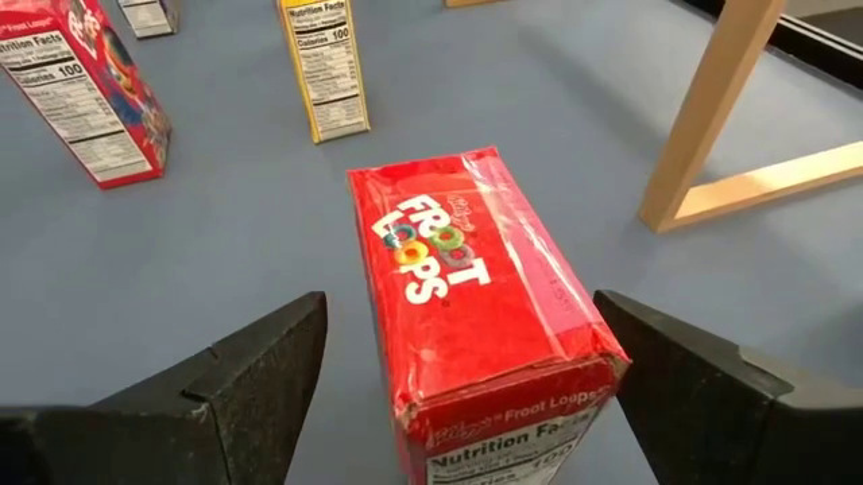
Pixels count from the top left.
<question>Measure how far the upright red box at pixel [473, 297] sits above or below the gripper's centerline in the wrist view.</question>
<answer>1.8 cm up</answer>
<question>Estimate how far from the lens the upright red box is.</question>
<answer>8.0 cm</answer>
